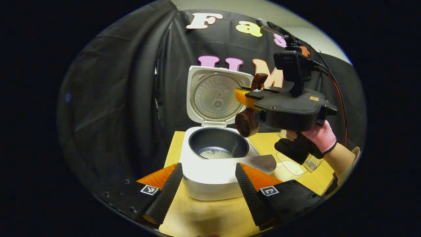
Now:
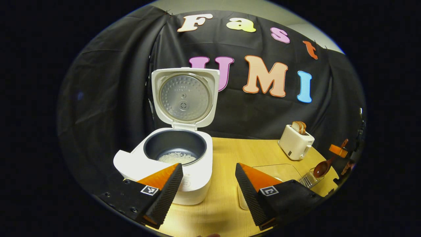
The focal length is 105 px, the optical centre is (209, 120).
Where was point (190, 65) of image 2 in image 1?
[200, 64]
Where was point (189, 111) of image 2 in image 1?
[222, 110]
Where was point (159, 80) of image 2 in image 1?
[196, 78]
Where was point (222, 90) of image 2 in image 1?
hidden
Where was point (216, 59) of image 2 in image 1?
[226, 59]
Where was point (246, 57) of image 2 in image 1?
[253, 60]
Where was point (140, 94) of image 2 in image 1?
[148, 92]
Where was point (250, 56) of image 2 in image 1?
[257, 59]
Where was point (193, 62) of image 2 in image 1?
[203, 60]
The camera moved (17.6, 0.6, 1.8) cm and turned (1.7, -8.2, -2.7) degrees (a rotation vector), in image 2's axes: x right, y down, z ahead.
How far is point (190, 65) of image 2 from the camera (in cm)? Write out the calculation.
Same point in image 1: (200, 64)
Lens distortion: too large to triangulate
Estimated depth ≈ 61.0 cm
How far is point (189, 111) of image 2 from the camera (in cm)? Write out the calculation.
Same point in image 1: (222, 110)
Lens distortion: small
Without the rotation = (222, 110) rotated by (-1.7, 8.2, 2.7) degrees = (238, 114)
Shift in x = 238 - 189 = 49 px
Pixels from centre = 238 - 209 = 29 px
Depth = (focal length * move right - pixels from centre * move ahead) / shift = (105 * 17.6 - 29 * 1.8) / 49 = (1848 - 52.2) / 49 = 1795.8 / 49 = 36.6 cm
